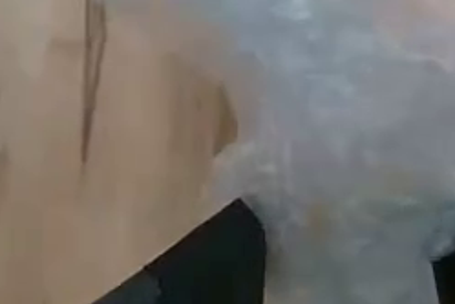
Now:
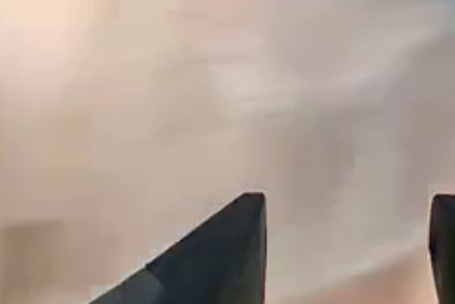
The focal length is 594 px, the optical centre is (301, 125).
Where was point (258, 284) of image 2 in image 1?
on the gripper
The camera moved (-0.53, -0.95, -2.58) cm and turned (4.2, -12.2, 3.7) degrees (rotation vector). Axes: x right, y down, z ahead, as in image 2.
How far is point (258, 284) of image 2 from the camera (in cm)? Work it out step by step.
Match in image 1: it moves with the camera, so can't triangulate
Depth ≈ 9.3 cm
